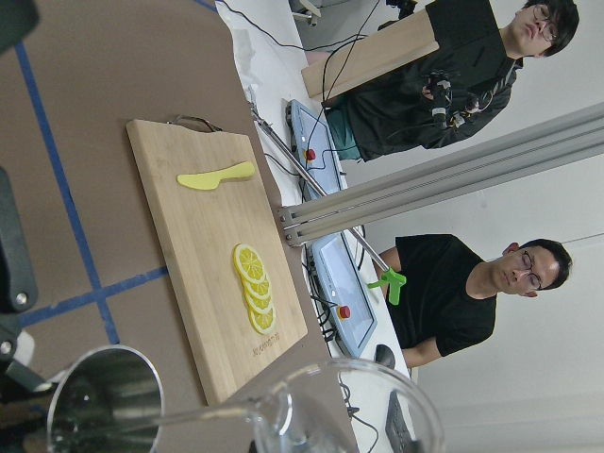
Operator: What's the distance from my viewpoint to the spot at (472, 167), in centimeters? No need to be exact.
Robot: 60 centimeters or so.
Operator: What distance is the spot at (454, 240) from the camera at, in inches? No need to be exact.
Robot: The depth is 66 inches.
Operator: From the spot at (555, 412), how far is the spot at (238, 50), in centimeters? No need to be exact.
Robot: Looks like 260 centimeters.
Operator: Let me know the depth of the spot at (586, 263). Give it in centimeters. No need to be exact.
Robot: The depth is 226 centimeters.
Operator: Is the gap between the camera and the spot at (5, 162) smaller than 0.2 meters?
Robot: no
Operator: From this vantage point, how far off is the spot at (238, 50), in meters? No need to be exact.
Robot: Somewhere near 0.91 meters.
